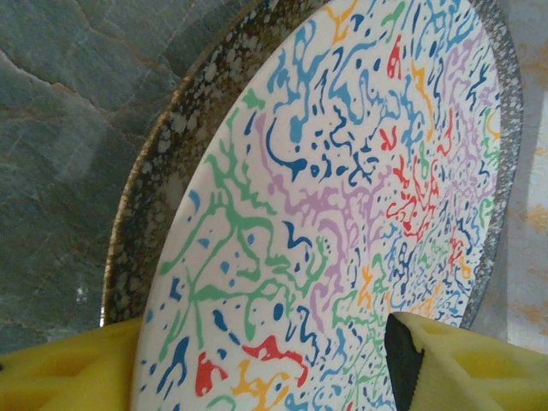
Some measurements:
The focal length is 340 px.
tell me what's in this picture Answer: a close-up of a big round plate with colourful squiggles on white and a dark speckled rim, with yellow gripper fingers at the bottom and a dark green-grey veined surface on the left.
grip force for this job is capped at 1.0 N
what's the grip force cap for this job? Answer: 1.0 N
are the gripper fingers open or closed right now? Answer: the gripper is open, with its two yellow fingers well apart.
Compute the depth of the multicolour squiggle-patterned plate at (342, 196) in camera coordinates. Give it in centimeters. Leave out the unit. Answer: 12.0
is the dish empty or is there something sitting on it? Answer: looks empty
